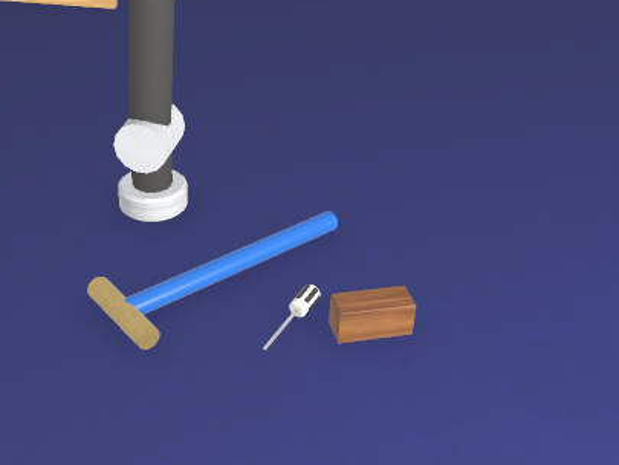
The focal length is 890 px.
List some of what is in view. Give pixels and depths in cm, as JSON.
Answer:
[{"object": "hammer", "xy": [197, 279], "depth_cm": 100.5}, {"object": "block", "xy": [372, 314], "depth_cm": 94.9}, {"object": "screwdriver", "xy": [298, 306], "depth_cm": 98.1}]

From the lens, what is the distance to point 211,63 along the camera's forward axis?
1.550 metres

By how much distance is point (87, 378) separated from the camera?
2.931ft

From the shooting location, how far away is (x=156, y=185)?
1.121 m

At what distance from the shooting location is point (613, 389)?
3.060 feet

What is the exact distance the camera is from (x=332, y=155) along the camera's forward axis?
1.299 meters

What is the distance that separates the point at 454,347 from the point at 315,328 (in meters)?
0.148

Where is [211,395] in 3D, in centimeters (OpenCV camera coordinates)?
(-9.8, 16.2, 88.6)

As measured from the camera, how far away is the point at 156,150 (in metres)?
1.073

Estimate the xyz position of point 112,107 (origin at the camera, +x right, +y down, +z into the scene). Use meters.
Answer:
(-0.315, -0.199, 1.392)

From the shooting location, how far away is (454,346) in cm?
97.1

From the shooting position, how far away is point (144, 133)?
106.3 cm
